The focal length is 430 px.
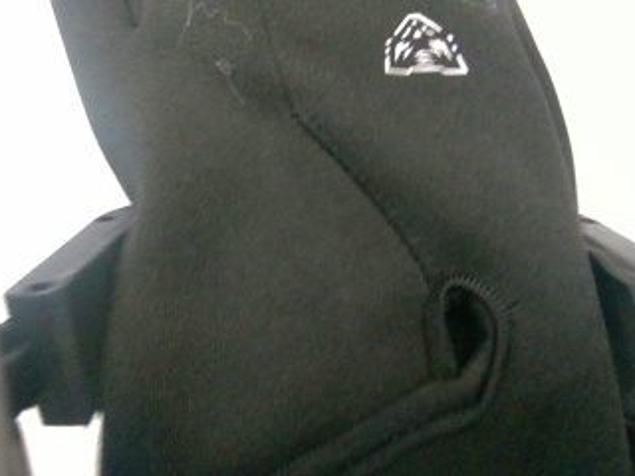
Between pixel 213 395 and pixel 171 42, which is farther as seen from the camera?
pixel 171 42

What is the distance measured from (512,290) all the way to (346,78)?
0.156ft

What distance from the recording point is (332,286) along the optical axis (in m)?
0.071

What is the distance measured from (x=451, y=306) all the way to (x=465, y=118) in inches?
1.35

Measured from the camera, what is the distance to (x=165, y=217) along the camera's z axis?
0.074 meters

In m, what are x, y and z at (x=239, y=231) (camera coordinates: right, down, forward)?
(-0.014, -0.001, 0.075)

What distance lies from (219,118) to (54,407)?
0.060 metres

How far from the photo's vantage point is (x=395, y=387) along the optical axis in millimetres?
68

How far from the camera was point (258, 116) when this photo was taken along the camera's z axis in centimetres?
8.0

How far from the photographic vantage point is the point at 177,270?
73 millimetres

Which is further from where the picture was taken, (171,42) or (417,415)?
(171,42)

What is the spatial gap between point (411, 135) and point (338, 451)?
5.3 cm

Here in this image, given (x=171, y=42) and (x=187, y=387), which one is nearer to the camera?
(x=187, y=387)

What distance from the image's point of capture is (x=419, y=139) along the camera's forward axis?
76mm

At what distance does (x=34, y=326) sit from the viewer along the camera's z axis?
7.0 cm

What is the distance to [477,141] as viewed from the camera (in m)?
0.077

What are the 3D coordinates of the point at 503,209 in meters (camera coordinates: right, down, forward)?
(0.031, -0.005, 0.073)

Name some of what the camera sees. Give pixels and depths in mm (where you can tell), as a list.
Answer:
- glove (320,248): 73 mm
- white logo (425,46)
